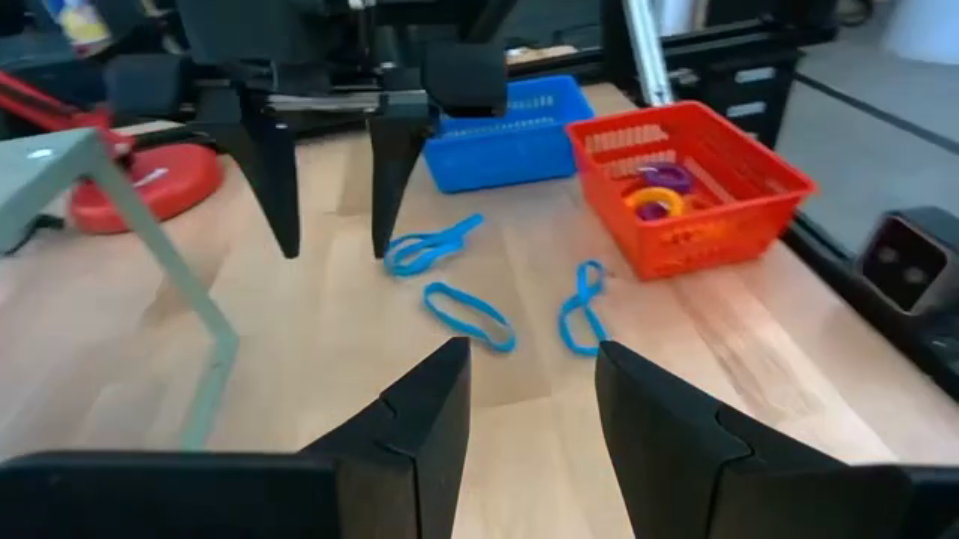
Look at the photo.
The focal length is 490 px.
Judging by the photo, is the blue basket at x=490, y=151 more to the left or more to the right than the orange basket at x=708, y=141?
left
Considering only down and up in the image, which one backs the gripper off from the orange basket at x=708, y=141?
down
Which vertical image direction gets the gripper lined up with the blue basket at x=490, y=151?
up
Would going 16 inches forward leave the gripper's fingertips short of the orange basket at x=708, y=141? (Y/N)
N
